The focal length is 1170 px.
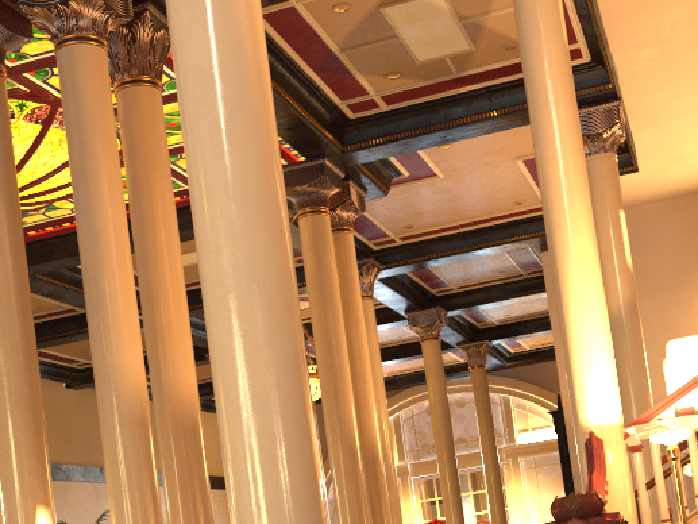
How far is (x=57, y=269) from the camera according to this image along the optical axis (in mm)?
16087

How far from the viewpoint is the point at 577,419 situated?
8.05 m

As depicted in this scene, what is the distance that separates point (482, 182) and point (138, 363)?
327 inches

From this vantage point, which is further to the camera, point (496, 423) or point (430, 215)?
point (496, 423)

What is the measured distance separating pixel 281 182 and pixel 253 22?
1.97 ft

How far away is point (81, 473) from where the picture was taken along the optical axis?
23.8 m

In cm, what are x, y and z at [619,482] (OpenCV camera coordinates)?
(187, 149, 784)

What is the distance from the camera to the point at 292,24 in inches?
432

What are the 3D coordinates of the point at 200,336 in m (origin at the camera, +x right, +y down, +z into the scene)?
(-2.59, 1.34, 21.13)

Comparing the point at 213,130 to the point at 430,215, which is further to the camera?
the point at 430,215

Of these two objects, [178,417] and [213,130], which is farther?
[178,417]

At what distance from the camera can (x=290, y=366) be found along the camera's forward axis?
14.0 feet

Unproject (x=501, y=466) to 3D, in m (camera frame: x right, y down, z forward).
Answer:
(3.88, 5.09, 29.05)

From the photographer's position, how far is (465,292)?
21623 mm

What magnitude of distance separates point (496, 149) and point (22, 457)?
794 centimetres

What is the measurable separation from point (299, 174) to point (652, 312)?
23.0 feet

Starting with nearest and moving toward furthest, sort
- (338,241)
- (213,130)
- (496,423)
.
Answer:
1. (213,130)
2. (338,241)
3. (496,423)

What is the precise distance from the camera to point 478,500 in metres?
29.1

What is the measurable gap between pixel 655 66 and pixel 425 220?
4.85m

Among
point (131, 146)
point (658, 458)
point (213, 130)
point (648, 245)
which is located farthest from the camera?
point (648, 245)

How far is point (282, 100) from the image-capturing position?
11.7m

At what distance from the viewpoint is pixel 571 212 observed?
27.3 feet

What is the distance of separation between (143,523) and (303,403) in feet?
13.6
